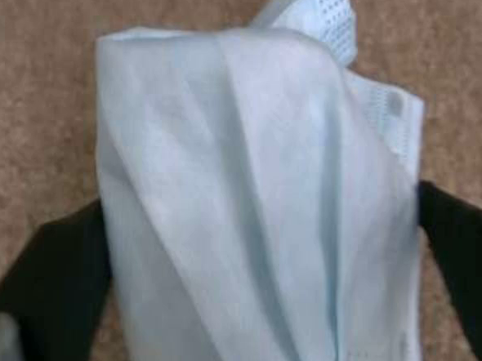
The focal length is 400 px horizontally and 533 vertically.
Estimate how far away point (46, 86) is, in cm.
13.9
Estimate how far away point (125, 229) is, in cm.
10.3
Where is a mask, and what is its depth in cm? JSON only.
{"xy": [225, 247], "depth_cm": 9.8}
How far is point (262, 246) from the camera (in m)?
0.10
